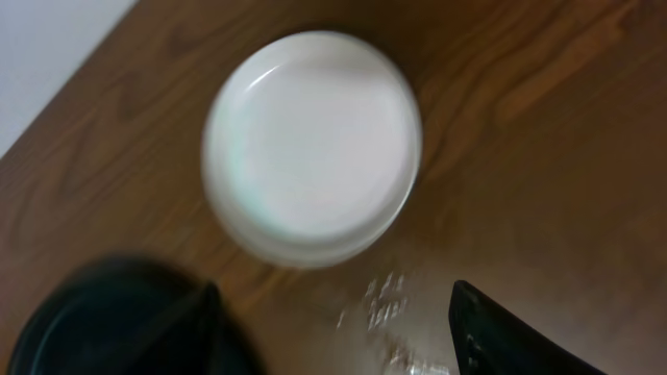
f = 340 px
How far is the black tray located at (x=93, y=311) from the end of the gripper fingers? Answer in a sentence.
Right now, the black tray located at (x=93, y=311) is 394 mm from the gripper tips.
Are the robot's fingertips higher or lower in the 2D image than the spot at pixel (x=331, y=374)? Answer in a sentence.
In the 2D image, the robot's fingertips appear higher than the spot at pixel (x=331, y=374).
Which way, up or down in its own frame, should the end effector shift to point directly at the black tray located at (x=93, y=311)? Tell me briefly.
It's down in the gripper's frame.
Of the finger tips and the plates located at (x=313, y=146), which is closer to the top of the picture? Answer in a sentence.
The plates located at (x=313, y=146) is closer to the top edge than the finger tips.
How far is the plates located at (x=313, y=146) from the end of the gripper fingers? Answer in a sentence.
Right now, the plates located at (x=313, y=146) is 212 mm from the gripper tips.
